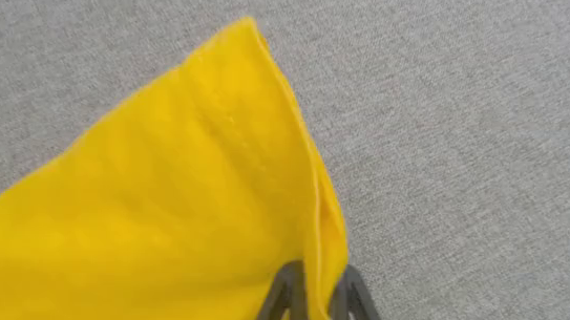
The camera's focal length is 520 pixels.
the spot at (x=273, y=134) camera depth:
147 millimeters
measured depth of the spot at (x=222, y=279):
140 millimeters
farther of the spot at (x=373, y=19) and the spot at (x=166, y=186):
The spot at (x=373, y=19)
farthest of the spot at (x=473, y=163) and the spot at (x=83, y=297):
The spot at (x=473, y=163)
